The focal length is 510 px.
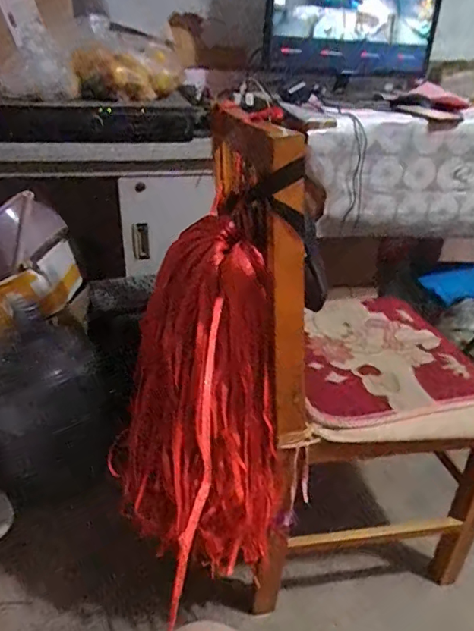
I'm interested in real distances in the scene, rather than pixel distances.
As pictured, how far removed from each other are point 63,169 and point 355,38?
83.7 cm

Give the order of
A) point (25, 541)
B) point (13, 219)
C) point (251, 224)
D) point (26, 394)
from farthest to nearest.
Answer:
point (13, 219) → point (26, 394) → point (25, 541) → point (251, 224)

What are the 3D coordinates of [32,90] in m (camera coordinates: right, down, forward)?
(-0.470, -0.517, 1.160)

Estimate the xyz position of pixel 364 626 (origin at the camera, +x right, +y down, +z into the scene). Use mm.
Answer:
(237, 580, 942)

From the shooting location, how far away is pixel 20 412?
1.115 metres

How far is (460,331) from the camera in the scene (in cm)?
175.4

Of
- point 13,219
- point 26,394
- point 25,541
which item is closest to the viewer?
point 25,541

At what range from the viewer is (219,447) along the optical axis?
708 mm

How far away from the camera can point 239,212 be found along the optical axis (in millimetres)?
656

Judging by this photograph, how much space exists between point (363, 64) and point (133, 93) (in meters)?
0.638

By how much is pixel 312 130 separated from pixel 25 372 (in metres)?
0.797

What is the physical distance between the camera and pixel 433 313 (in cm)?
175.2

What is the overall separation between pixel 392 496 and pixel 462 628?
1.314 ft

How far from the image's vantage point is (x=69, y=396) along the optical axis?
1.117 metres

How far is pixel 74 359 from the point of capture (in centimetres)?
110.6

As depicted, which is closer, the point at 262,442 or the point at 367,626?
the point at 262,442

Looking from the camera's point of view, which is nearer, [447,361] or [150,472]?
[150,472]

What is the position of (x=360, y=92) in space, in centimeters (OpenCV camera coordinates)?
(35.4, -64.2, 145.0)

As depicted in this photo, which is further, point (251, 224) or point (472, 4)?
point (472, 4)

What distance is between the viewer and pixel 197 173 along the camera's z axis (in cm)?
127.5

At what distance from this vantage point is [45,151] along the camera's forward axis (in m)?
1.184

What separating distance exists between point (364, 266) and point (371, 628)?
769 mm

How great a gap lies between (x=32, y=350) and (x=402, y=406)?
0.774 meters
